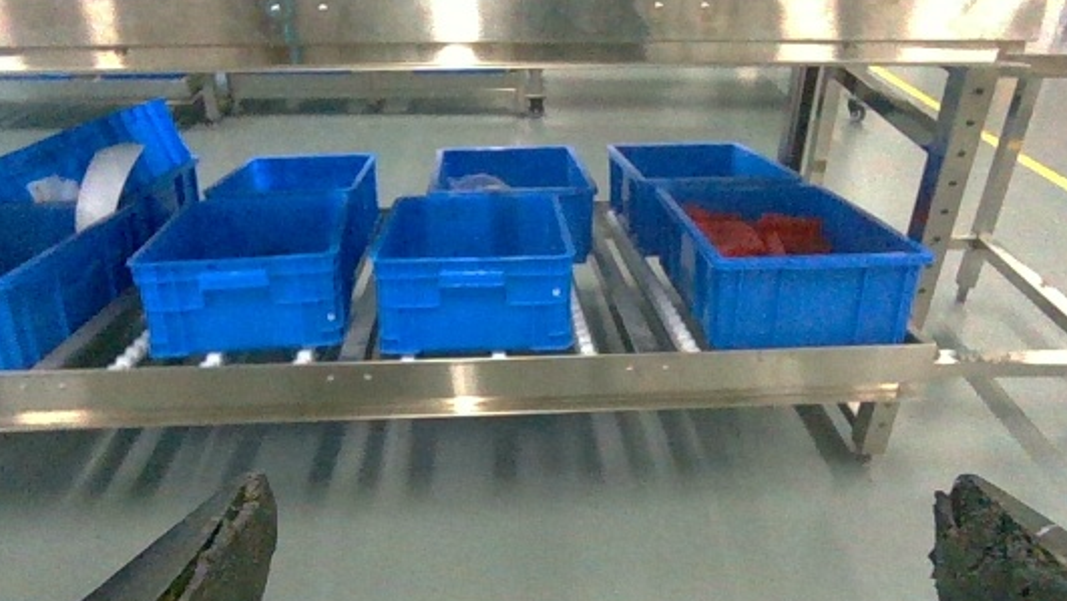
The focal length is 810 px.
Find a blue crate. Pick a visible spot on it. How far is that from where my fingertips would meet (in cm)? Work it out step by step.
Where the fingertips would meet: at (592, 504), depth ≈ 10.1 cm
Blue crate: at (441, 300), depth ≈ 127.1 cm
Ahead = object depth − fingertip depth = 127.1 − 10.1 = 117.0 cm
Right of the fingertips ≈ -13.4 cm
Down from the fingertips ≈ -5.7 cm
Straight-line distance = √(ahead² + right² + down²) = √(117.0² + (-13.4)² + (-5.7)²) = 117.9 cm
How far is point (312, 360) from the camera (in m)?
1.332
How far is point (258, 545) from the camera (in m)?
0.096
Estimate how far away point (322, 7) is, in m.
0.961
